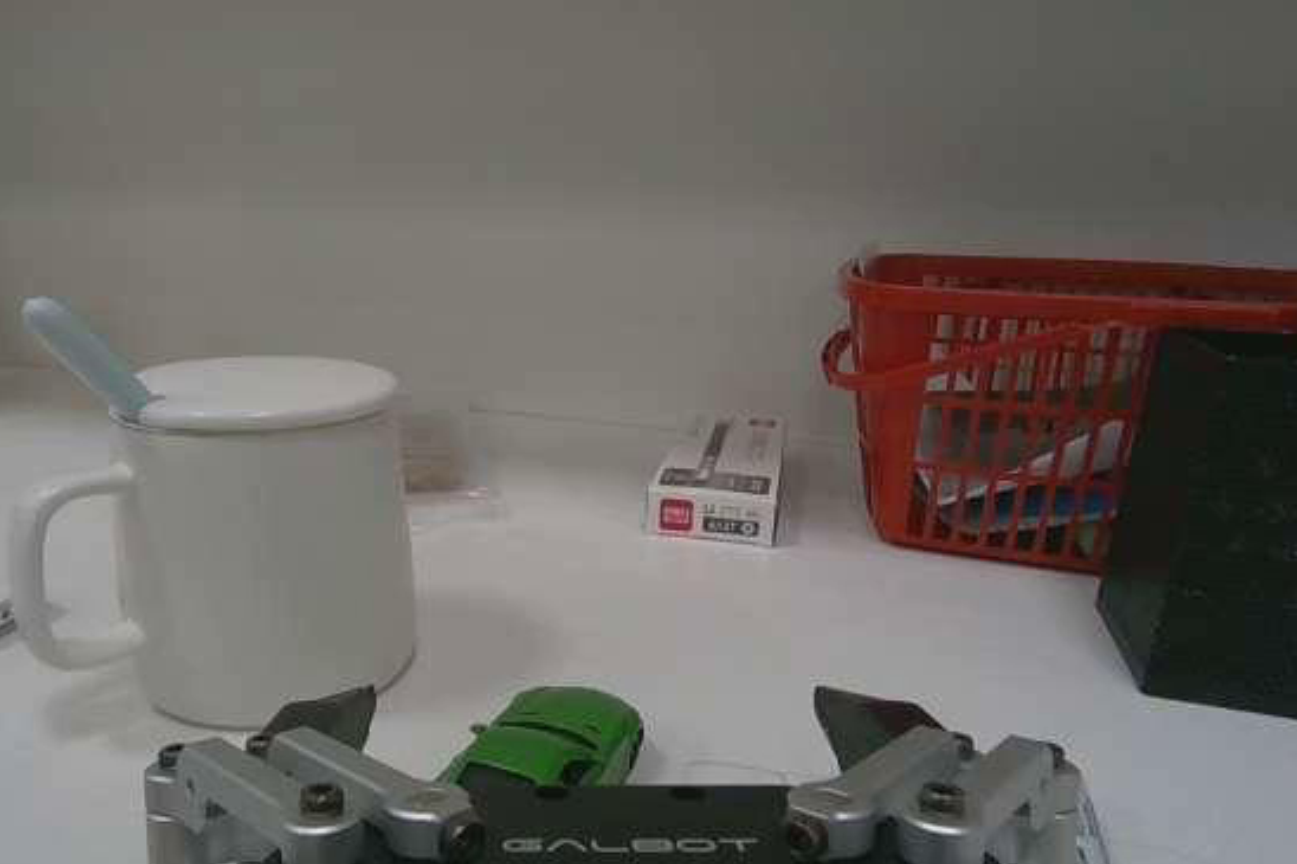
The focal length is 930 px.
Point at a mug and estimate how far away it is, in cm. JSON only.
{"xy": [244, 533], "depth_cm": 25.4}
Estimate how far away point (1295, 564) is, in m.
0.271
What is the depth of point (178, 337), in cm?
70.9
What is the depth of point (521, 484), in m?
0.490
